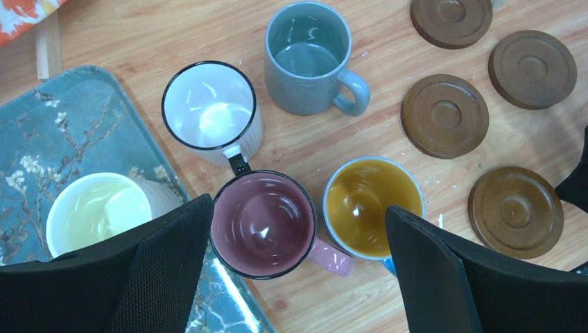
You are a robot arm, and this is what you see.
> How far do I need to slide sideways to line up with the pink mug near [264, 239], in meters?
left by 0.041 meters
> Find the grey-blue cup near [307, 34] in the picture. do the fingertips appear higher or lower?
lower
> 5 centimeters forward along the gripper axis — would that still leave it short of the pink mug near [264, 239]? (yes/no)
yes
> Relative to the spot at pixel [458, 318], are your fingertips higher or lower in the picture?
higher
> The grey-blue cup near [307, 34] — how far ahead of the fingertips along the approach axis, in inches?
about 11.0 inches
